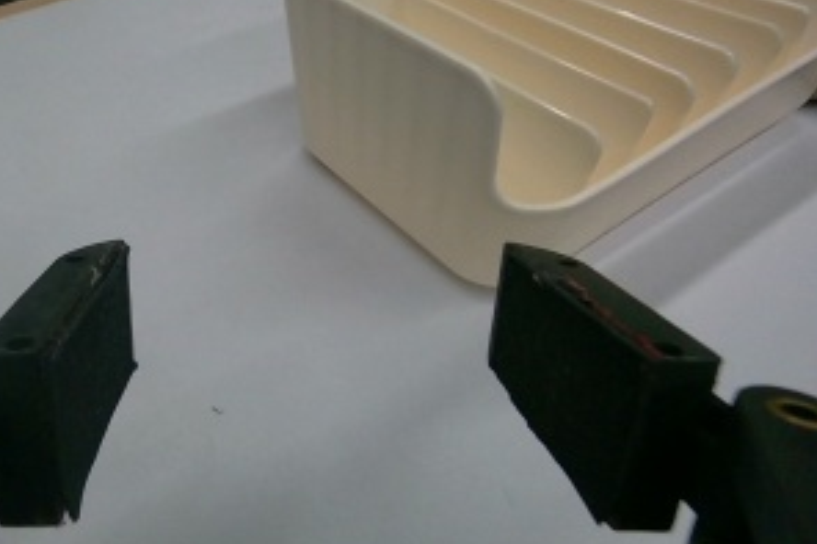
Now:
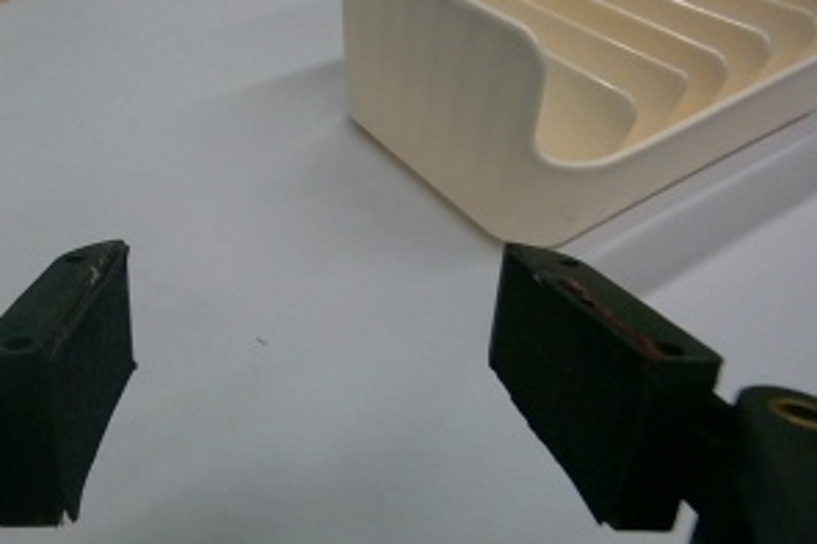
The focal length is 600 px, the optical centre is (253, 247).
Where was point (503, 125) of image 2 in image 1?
[461, 167]
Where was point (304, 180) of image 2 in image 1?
[260, 222]
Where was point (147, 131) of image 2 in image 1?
[93, 174]
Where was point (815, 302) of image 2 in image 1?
[796, 334]
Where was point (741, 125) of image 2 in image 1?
[709, 146]
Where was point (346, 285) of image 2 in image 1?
[305, 341]
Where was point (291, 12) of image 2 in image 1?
[244, 35]
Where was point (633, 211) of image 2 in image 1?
[604, 240]
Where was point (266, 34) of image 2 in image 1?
[218, 60]
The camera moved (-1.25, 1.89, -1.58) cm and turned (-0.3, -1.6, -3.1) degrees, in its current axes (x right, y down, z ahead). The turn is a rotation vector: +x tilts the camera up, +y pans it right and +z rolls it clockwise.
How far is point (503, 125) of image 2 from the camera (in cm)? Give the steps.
Match in image 1: (461, 167)
Lens distortion: small
Corrected for the turn = (461, 167) rotated by (0.3, 1.6, 3.1) degrees = (484, 175)
Shift in y = 175 - 125 = 50 px
Pixels from centre = 175 - 247 = -72 px
Depth = (focal length · move down - pixels from centre · move ahead) / shift = (600 · 1.89 - (-72) · (-1.58)) / 50 = (1134 - 113.76) / 50 = 1020.24 / 50 = 20.4 cm
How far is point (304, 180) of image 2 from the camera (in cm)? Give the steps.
Match in image 1: (260, 222)
Lens distortion: small
Corrected for the turn = (260, 222) rotated by (0.3, 1.6, 3.1) degrees = (278, 220)
Shift in y = 220 - 180 = 40 px
Pixels from centre = 220 - 247 = -27 px
Depth = (focal length · move down - pixels from centre · move ahead) / shift = (600 · 1.89 - (-27) · (-1.58)) / 40 = (1134 - 42.66) / 40 = 1091.34 / 40 = 27.3 cm
